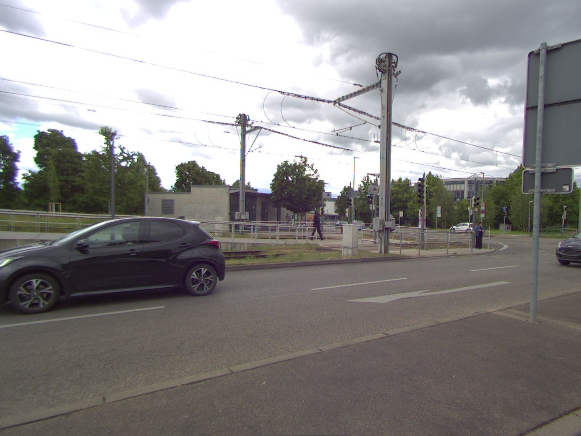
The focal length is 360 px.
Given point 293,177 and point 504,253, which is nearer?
point 504,253

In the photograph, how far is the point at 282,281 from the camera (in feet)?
27.1

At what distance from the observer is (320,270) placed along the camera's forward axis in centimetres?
994

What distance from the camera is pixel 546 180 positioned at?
4719 mm

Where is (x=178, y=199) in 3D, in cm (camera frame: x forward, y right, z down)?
(3254, -989, -155)

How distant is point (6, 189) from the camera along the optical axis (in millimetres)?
36987

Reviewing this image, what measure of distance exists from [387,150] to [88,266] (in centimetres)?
1183

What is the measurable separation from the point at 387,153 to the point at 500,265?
6.08m

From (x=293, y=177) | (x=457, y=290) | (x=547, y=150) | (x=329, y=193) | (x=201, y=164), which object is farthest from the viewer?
(x=201, y=164)

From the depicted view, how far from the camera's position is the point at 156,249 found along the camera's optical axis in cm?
670

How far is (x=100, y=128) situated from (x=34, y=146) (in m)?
14.3

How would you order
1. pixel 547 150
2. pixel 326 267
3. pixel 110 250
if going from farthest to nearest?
1. pixel 326 267
2. pixel 110 250
3. pixel 547 150

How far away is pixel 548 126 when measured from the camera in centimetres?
469

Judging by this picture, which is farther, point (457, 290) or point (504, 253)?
point (504, 253)

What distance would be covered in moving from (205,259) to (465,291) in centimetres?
536

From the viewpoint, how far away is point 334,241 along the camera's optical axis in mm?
20413

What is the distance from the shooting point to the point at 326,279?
28.3 ft

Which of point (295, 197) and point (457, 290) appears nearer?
point (457, 290)

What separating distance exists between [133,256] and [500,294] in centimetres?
708

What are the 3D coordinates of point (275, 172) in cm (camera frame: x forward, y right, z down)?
(3696, -146, -452)

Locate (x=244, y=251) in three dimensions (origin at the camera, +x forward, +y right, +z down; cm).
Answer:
(1633, -204, 144)

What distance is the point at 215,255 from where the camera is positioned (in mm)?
7093

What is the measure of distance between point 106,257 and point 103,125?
26.9m
